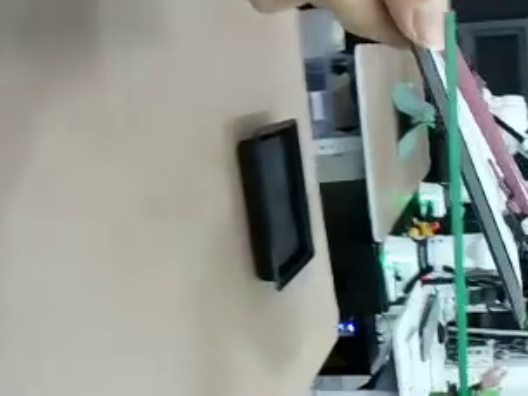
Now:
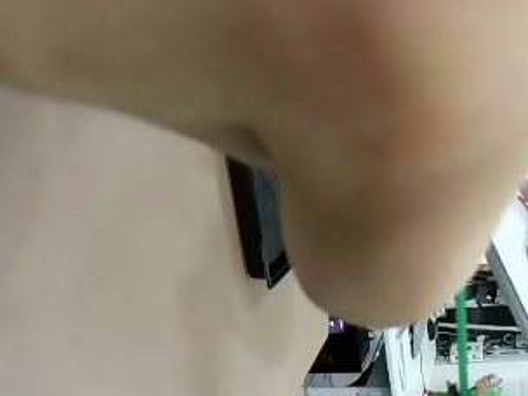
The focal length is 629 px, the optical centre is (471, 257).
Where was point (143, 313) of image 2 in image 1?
[153, 314]
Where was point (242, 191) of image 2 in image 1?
[253, 194]
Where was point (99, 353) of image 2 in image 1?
[109, 353]
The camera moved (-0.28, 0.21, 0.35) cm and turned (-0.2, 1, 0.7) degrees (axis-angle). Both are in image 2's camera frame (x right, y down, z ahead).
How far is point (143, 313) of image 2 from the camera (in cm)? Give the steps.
Same point in image 1: (153, 314)
Lens distortion: too large to triangulate
Depth by eye ≈ 47.5 cm
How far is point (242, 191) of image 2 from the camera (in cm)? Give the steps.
Same point in image 1: (253, 194)
Lens distortion: too large to triangulate
Depth by eye ≈ 67.1 cm
